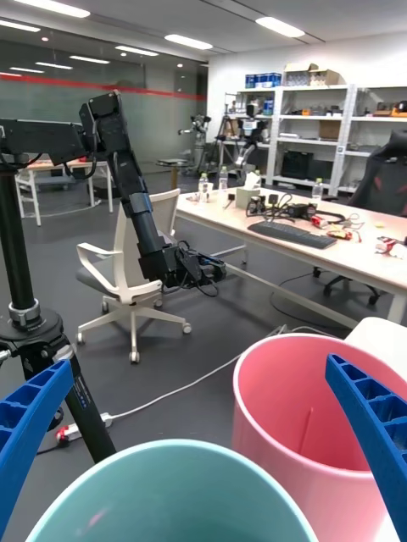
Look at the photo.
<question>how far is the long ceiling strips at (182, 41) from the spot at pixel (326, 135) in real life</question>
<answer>about 3.33 meters</answer>
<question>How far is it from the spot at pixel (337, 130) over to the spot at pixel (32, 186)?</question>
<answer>about 5.46 meters</answer>
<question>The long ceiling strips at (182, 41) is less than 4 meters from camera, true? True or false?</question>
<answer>false</answer>
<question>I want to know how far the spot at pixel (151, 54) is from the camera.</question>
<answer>about 7.02 meters</answer>
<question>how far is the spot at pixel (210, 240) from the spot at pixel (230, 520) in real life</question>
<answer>about 3.78 meters</answer>
